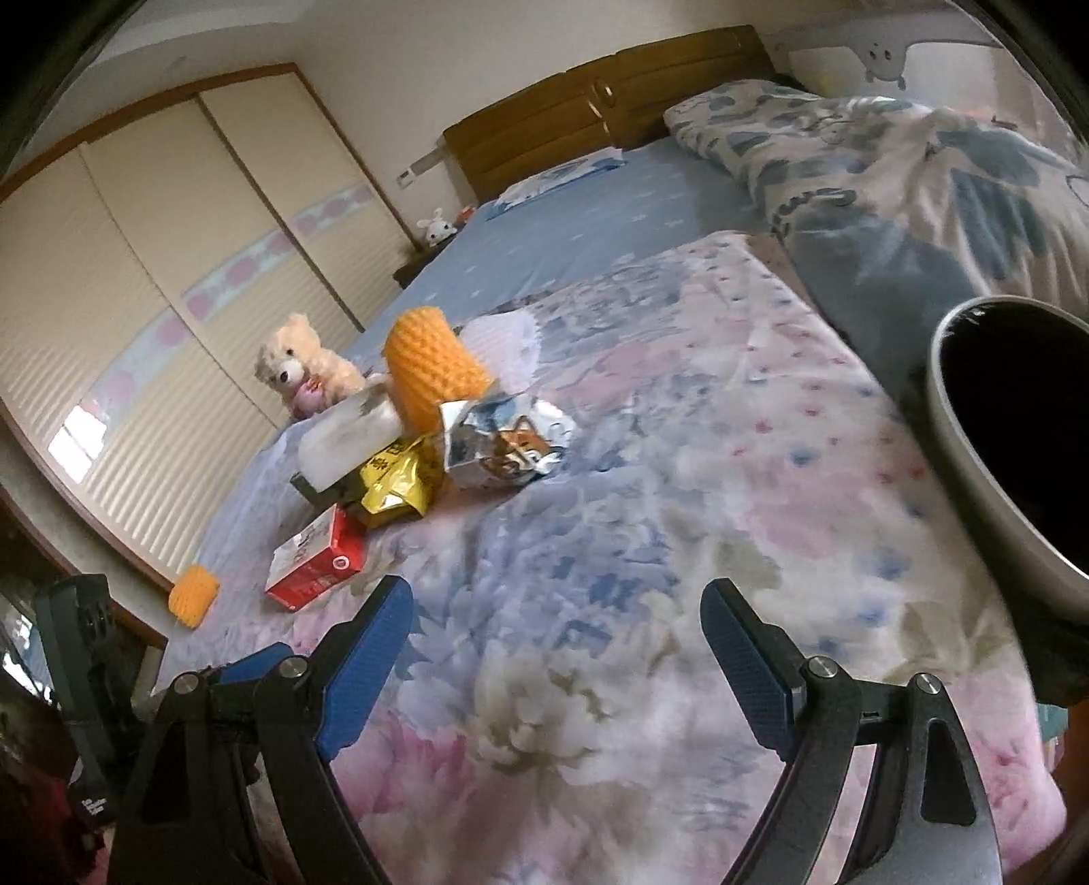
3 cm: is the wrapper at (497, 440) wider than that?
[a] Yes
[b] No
a
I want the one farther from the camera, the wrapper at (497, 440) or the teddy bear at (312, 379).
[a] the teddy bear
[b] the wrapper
a
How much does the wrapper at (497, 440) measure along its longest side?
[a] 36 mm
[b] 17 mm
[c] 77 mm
c
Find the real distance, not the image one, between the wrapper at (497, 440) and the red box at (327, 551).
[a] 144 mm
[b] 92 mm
a
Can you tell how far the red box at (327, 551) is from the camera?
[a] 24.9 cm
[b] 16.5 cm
a
